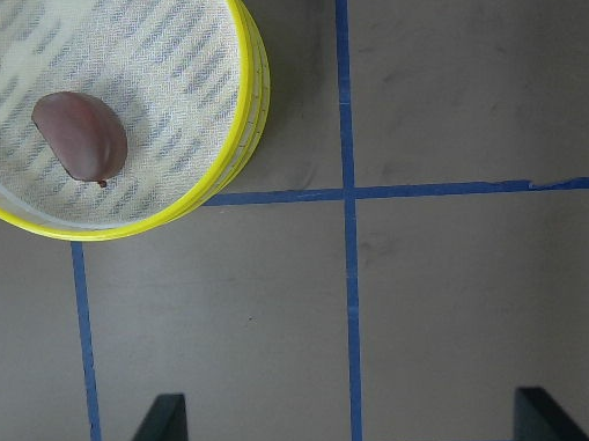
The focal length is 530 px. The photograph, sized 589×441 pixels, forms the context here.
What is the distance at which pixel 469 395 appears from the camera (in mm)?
485

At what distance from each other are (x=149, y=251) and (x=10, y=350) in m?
0.164

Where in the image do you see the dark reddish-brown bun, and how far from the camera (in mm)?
[80,136], 348 mm

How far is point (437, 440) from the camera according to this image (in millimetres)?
494

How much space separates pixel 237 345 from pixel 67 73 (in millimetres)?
267

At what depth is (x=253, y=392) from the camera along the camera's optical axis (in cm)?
49.7

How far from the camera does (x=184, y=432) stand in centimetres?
14.8

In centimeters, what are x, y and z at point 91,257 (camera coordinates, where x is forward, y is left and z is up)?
(48.4, 18.0, -3.3)

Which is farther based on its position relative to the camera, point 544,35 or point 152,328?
point 152,328

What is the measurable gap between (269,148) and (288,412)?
0.793 feet

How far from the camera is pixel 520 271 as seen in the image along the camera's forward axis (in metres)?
0.462

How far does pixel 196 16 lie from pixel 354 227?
215 millimetres

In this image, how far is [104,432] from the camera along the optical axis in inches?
20.20

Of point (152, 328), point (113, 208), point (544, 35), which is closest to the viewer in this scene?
point (113, 208)

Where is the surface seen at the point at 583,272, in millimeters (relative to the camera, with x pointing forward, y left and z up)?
(459, -251, -45)

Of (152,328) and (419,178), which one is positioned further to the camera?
(152,328)

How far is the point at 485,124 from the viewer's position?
0.443 m

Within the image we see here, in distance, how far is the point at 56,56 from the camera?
1.217 feet
